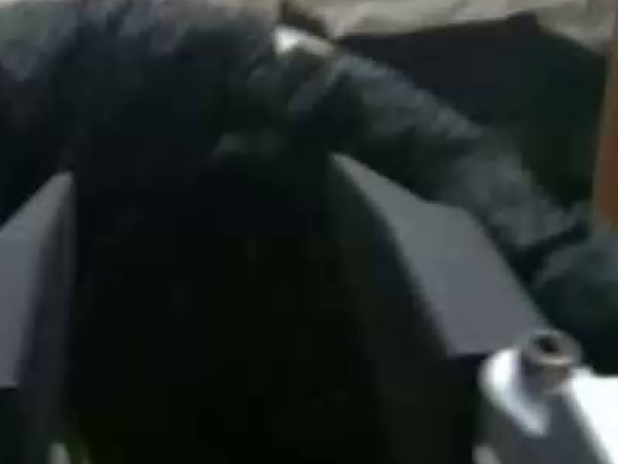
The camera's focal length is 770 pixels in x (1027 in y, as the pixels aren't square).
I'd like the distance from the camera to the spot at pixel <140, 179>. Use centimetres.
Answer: The range from the camera to the spot at pixel <140, 179> is 23.0 cm.
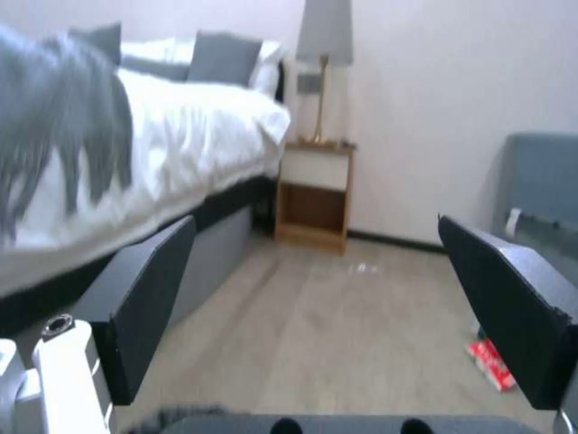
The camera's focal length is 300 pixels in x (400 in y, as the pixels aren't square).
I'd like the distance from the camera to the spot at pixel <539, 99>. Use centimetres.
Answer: The range from the camera to the spot at pixel <539, 99> is 157.0 cm.
